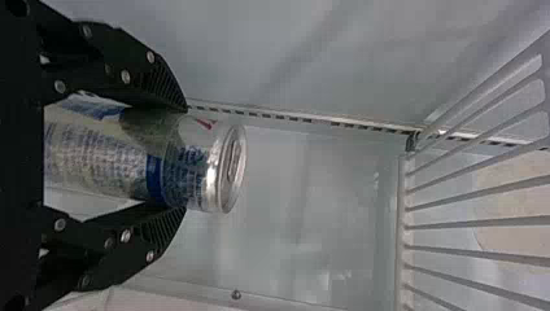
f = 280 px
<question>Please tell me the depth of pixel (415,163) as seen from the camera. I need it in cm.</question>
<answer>~27.6 cm</answer>
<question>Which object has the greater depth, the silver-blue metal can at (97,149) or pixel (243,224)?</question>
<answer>pixel (243,224)</answer>
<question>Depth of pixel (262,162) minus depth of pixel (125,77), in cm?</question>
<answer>~18.6 cm</answer>
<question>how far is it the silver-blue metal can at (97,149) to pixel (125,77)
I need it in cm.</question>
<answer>~4.2 cm</answer>
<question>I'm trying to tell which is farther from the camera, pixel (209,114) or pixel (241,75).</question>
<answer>pixel (209,114)</answer>
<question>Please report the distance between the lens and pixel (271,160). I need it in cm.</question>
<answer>~31.5 cm</answer>
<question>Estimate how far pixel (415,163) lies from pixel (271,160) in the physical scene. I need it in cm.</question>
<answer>~14.8 cm</answer>
